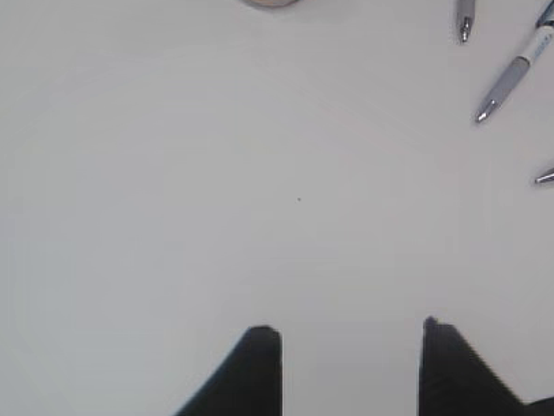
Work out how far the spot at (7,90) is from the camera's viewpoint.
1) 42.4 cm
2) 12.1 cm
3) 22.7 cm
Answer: 1
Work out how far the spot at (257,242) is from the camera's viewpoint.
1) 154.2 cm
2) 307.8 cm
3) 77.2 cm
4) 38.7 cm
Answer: 4
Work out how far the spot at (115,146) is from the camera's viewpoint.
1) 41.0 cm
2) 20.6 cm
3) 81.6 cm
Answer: 1
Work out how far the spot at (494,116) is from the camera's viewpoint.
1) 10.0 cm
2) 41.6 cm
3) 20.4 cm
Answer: 2
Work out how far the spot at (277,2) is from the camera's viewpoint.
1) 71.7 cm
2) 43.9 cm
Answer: 2
